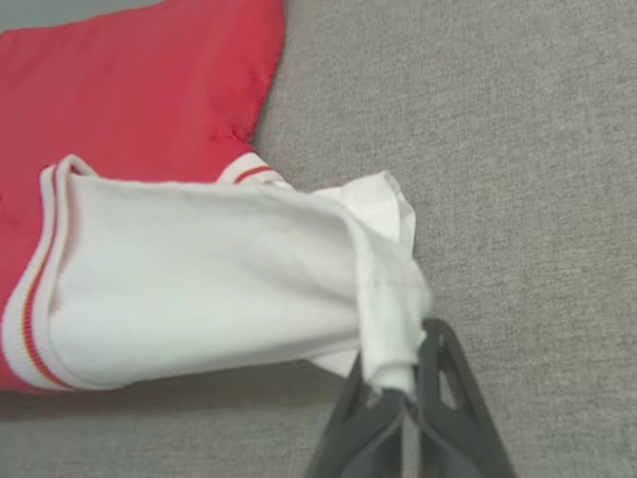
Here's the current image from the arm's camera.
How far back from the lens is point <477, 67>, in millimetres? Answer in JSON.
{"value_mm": 204}

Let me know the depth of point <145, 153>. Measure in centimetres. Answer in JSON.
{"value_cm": 23.7}

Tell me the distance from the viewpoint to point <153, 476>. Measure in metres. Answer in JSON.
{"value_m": 0.168}

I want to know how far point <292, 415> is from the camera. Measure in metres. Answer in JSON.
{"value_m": 0.158}

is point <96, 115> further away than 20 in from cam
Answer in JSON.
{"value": false}

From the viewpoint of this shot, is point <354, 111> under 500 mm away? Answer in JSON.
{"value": true}

